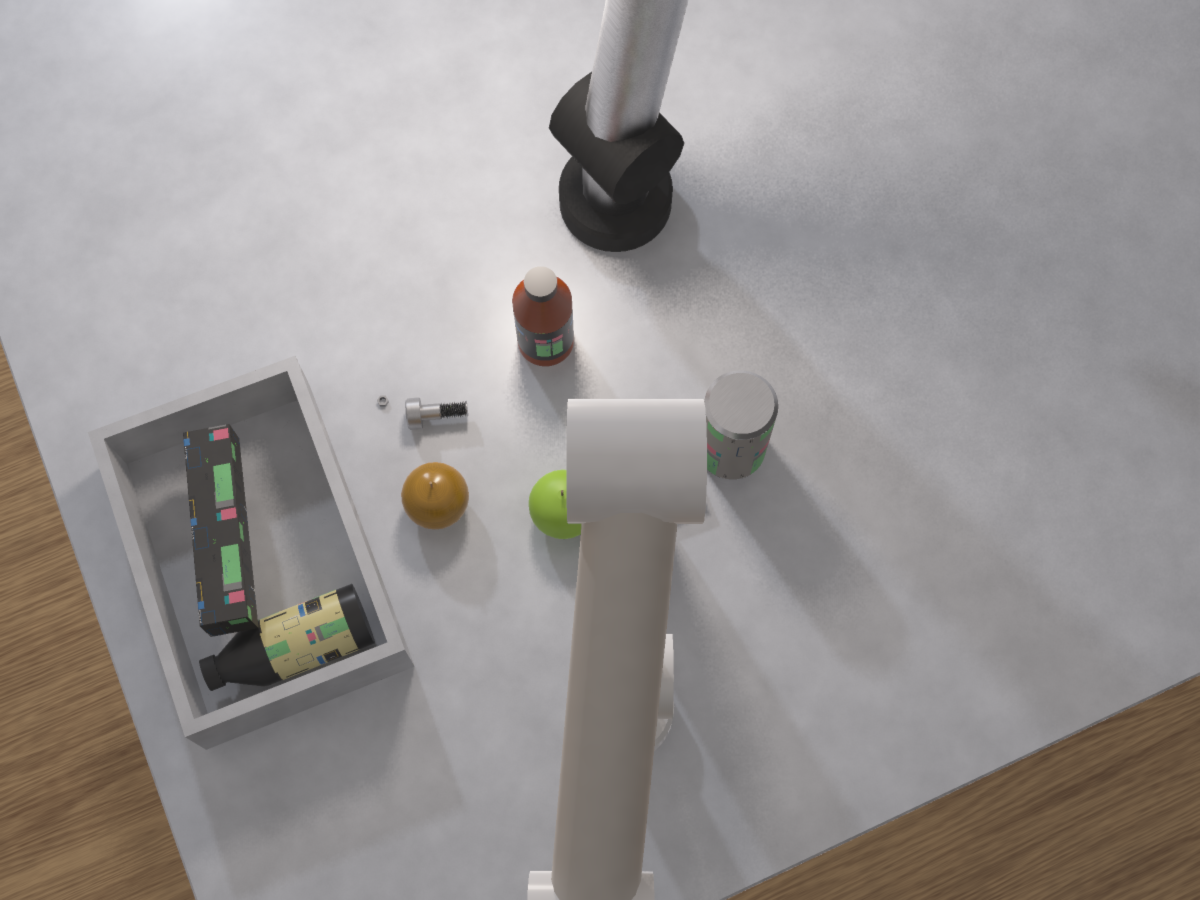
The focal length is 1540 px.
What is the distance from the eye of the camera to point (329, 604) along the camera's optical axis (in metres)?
1.377

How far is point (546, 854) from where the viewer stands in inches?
53.63

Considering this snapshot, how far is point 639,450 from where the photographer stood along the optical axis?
2.674 ft

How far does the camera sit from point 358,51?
163.4cm

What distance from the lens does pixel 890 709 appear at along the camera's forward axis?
4.605 feet

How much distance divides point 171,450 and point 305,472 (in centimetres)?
13.2

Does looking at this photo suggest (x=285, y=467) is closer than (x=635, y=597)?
No

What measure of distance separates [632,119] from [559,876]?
0.723 meters

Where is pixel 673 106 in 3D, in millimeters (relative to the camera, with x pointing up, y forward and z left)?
(358, 1611, -77)

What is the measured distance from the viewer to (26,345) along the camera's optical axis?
1524 mm

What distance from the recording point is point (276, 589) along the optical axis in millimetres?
1439

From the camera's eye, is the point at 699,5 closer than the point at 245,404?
No

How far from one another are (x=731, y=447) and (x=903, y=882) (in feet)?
3.296

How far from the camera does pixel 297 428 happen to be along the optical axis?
1492 mm

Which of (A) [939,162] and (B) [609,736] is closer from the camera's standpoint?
(B) [609,736]

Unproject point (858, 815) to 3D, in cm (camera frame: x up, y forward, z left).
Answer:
(-32.5, 137.3, -23.0)

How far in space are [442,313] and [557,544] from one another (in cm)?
26.5
